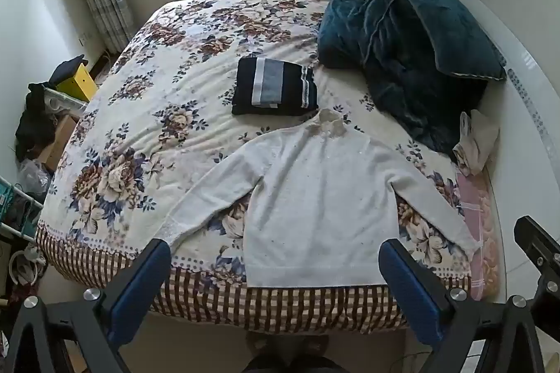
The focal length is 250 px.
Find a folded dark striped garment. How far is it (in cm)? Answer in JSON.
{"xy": [274, 86], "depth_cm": 89.8}
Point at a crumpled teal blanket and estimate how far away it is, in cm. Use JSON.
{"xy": [408, 51], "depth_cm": 86.4}
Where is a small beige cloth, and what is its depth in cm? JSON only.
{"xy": [478, 138], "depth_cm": 78.6}
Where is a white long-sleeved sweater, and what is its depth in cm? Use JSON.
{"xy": [313, 200], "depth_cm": 74.5}
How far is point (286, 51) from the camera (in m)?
1.117
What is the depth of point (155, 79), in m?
1.049
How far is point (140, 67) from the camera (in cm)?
110.5
